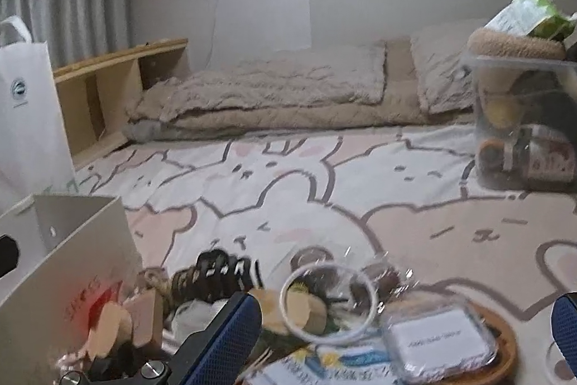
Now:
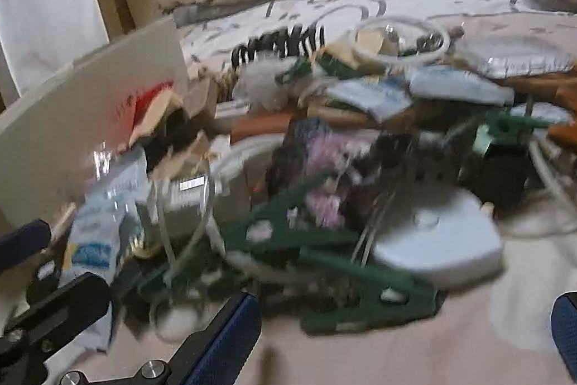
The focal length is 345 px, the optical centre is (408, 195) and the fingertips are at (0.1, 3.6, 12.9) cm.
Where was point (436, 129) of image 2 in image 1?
out of view
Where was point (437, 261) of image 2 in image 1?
out of view
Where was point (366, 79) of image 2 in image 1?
[294, 357]
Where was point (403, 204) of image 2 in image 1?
out of view
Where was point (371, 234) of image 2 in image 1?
out of view
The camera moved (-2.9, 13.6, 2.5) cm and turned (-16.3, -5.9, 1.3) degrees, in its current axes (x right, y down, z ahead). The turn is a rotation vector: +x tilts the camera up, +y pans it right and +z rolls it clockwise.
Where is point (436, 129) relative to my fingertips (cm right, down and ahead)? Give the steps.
In image 1: out of view, so can't triangulate
Estimated depth ~ 19.4 cm
Right of the camera = (x - centre x) * depth / focal length = (436 - 408) * 19.4 / 345 = 1.6 cm
Down from the camera = (y - centre y) * depth / focal length = (129 - 195) * 19.4 / 345 = -3.7 cm
Offset = (right, down, depth) - fingertips = (1.6, -3.7, 19.4) - (0.1, 3.6, 12.9) = (1.5, -7.3, 6.5) cm
Is that point where the fingertips would close? no
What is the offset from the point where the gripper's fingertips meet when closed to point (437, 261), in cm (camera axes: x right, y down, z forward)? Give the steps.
In image 1: out of view, so can't triangulate
Estimated depth ~ 12.4 cm
Right of the camera = (x - centre x) * depth / focal length = (437 - 408) * 12.4 / 345 = 1.0 cm
Down from the camera = (y - centre y) * depth / focal length = (261 - 195) * 12.4 / 345 = 2.4 cm
Offset = (right, down, depth) - fingertips = (1.0, 2.4, 12.4) - (0.1, 3.6, 12.9) = (0.9, -1.2, -0.5) cm
Is that point where the fingertips would close? maybe
